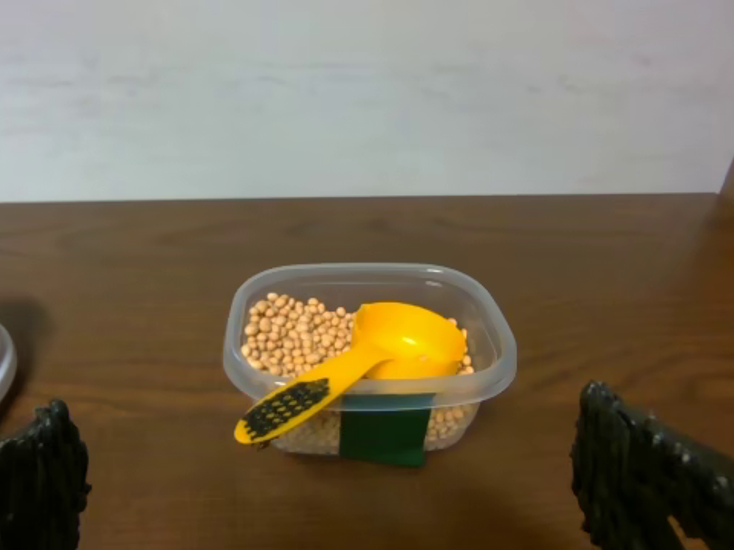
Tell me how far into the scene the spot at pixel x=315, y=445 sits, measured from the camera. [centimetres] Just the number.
27.6
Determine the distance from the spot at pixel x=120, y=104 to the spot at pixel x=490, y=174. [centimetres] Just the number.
44.5
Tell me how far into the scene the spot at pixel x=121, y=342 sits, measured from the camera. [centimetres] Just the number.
36.0
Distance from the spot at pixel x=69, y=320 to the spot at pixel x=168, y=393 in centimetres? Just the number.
13.0
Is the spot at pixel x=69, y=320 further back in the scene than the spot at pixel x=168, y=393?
Yes.
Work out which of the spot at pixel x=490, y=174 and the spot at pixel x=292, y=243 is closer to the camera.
spot at pixel x=292, y=243
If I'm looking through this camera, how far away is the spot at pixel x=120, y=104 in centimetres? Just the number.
52.2
